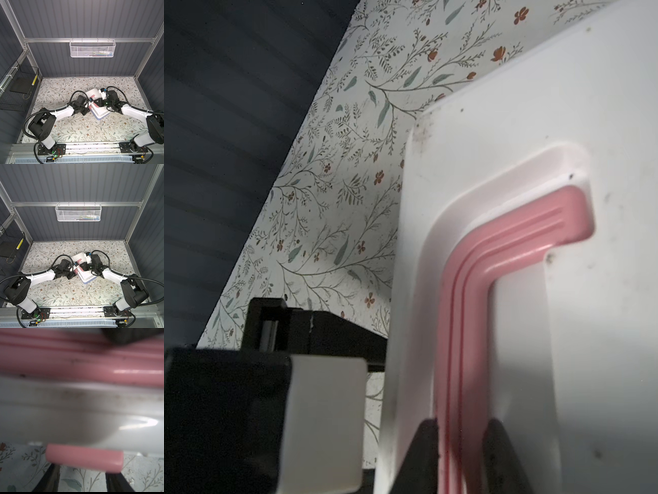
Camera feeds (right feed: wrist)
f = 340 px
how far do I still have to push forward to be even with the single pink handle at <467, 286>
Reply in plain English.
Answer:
Along the tool axis, the single pink handle at <467, 286> sits beyond the tool tip by 0.033 m.
